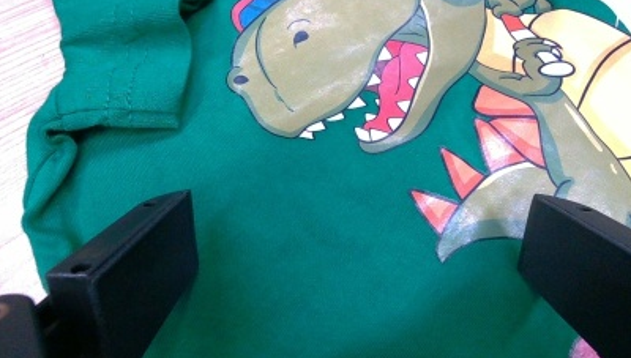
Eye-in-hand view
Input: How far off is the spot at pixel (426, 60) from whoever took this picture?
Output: 11.6 centimeters.
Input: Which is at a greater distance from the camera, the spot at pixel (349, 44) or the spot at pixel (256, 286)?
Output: The spot at pixel (349, 44).
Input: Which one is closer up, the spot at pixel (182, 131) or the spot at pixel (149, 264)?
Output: The spot at pixel (149, 264).
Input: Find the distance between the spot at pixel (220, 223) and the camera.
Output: 9.9 centimeters.
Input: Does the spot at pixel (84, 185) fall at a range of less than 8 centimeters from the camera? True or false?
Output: False.
